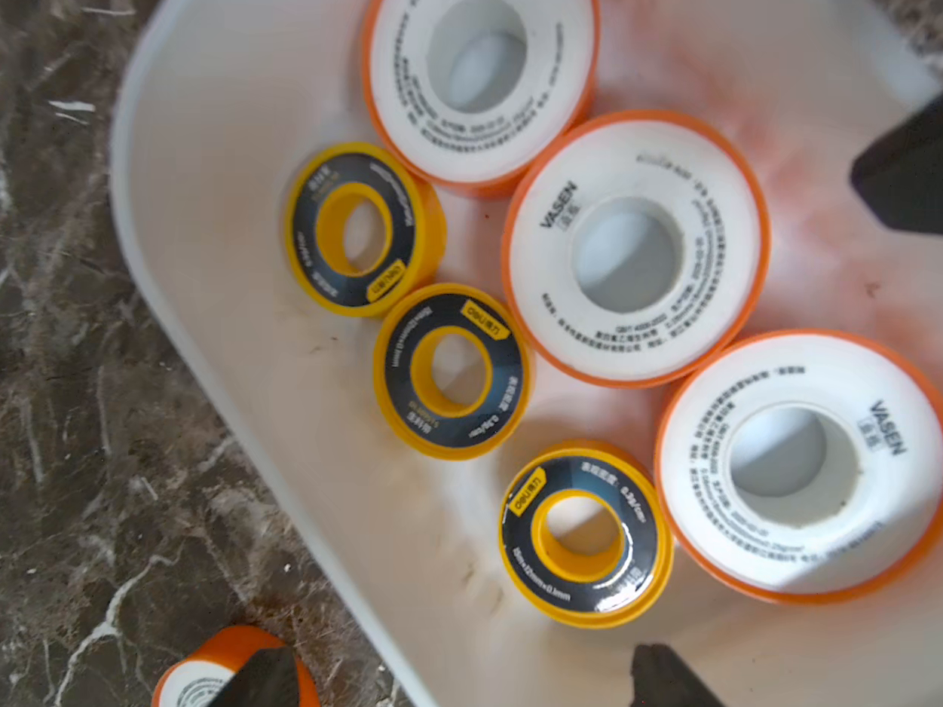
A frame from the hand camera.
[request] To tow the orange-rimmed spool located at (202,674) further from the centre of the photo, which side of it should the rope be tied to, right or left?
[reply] left
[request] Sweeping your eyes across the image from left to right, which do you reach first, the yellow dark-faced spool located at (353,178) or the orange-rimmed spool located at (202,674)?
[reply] the orange-rimmed spool
